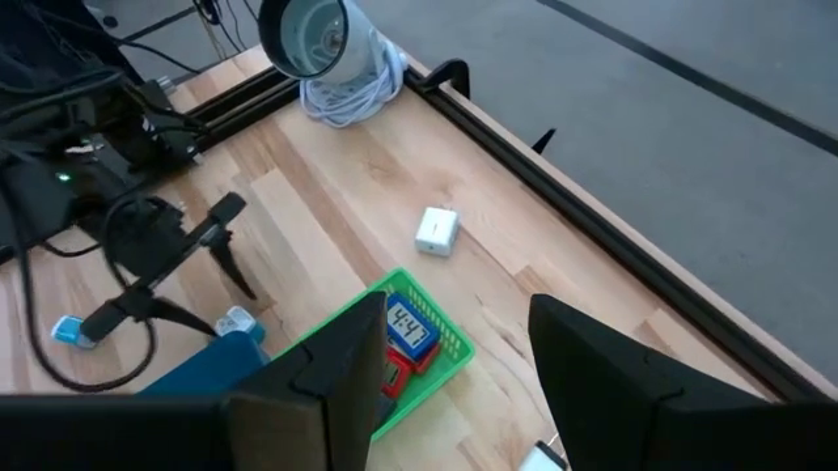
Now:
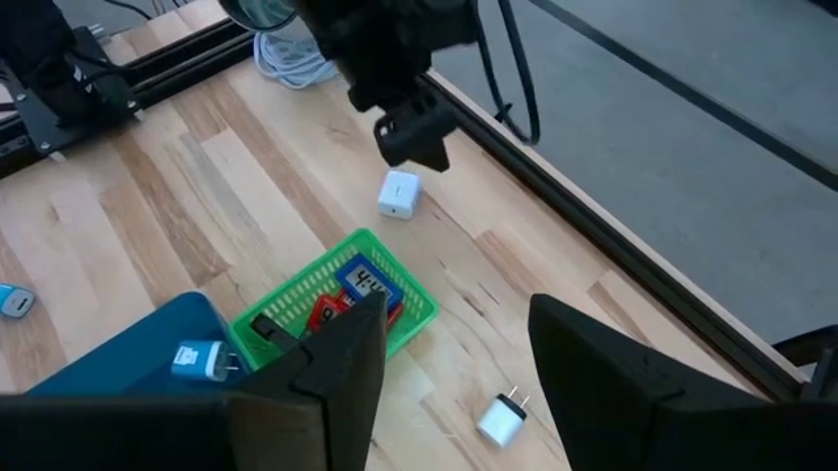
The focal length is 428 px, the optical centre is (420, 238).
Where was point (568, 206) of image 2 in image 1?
[612, 240]
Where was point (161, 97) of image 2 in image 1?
[217, 141]
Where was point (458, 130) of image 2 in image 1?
[495, 161]
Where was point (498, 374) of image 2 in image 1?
[538, 420]
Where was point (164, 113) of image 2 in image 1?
[219, 155]
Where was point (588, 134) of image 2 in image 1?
[639, 152]
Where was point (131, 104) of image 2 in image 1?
[190, 148]
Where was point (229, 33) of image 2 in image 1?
[278, 78]
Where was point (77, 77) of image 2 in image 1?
[145, 128]
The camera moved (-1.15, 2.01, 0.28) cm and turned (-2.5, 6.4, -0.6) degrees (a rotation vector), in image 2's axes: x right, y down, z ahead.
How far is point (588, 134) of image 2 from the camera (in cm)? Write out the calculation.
Same point in image 1: (639, 152)
Lens distortion: small
With the camera's turn undone = (639, 152) rotated by (2.5, -6.4, 0.6) degrees = (584, 139)
Disparity in y = 139 − 134 = 5 px, too small to triangulate
Estimated depth ≈ 171.7 cm
